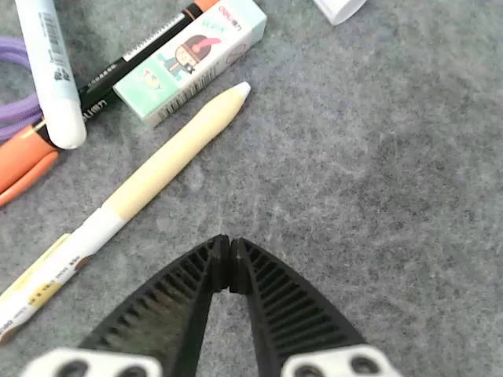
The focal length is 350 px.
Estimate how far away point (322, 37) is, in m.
0.148
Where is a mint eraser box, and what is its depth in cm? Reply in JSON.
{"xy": [192, 55], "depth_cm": 12.8}
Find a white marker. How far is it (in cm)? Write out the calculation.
Location: (51, 78)
Endpoints: (33, 77), (70, 68)
Span in the image = √((70 - 33)² + (77 - 68)²) = 38 px
True span ≈ 1.2 cm
Depth = focal length × true span / span in the image = 350 × 1.2 / 38 = 11.1 cm
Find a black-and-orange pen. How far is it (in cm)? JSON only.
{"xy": [137, 51], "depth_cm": 13.2}
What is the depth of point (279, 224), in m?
0.137
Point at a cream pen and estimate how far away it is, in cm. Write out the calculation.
Location: (161, 168)
Endpoints: (109, 196), (131, 219)
Span in the image = √((131 - 109)² + (219 - 196)²) = 32 px
True span ≈ 1.1 cm
Depth = focal length × true span / span in the image = 350 × 1.1 / 32 = 12.0 cm
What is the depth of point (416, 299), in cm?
13.7
